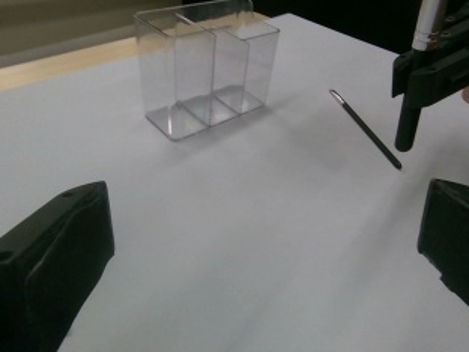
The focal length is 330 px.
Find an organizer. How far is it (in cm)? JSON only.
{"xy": [206, 68], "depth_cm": 28.2}
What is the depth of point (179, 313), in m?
0.19
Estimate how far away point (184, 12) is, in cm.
30.2
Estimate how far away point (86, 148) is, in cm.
29.1
